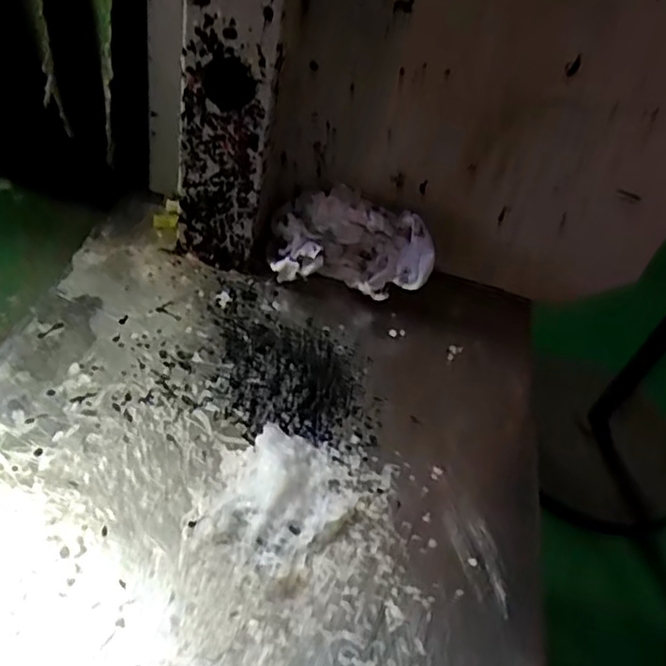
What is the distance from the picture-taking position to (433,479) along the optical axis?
262 millimetres

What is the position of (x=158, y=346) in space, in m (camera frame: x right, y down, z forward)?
(-0.077, 0.006, 0.282)

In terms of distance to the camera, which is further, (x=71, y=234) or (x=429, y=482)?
(x=71, y=234)

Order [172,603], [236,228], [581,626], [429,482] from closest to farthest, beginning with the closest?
1. [172,603]
2. [429,482]
3. [236,228]
4. [581,626]

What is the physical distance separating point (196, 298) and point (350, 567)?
0.147 m

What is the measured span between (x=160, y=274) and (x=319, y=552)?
16.0 cm

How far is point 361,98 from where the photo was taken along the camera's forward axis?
29.8 centimetres

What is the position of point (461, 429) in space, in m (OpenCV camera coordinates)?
(0.057, 0.043, 0.284)

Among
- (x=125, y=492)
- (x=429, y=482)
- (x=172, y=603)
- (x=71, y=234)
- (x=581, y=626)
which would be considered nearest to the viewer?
(x=172, y=603)

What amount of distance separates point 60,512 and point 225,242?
0.495 feet

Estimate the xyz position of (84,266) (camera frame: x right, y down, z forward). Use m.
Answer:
(-0.120, -0.032, 0.307)

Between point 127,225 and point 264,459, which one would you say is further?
point 127,225

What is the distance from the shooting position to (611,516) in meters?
1.135

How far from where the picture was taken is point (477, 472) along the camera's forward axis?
0.883ft

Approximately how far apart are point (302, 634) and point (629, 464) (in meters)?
1.117

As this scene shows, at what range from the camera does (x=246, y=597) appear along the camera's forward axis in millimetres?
213

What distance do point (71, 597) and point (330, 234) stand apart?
0.624 ft

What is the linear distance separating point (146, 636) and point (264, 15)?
8.70 inches

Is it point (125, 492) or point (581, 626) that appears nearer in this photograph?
point (125, 492)

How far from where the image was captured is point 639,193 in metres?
0.303

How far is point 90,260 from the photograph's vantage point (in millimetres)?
311

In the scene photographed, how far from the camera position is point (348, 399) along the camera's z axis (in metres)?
0.282

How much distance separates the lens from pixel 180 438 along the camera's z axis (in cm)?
25.2
